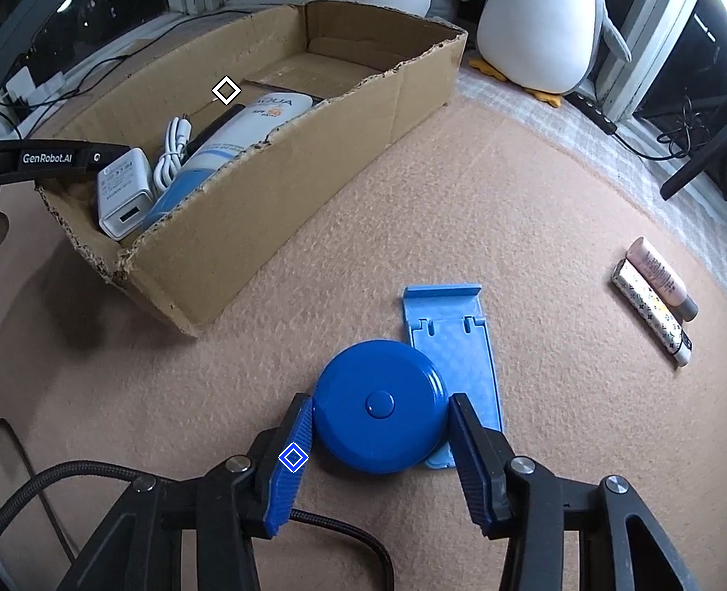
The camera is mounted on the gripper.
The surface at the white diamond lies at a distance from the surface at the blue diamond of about 27.5 centimetres.
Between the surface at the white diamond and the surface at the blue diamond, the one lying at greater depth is the surface at the white diamond.
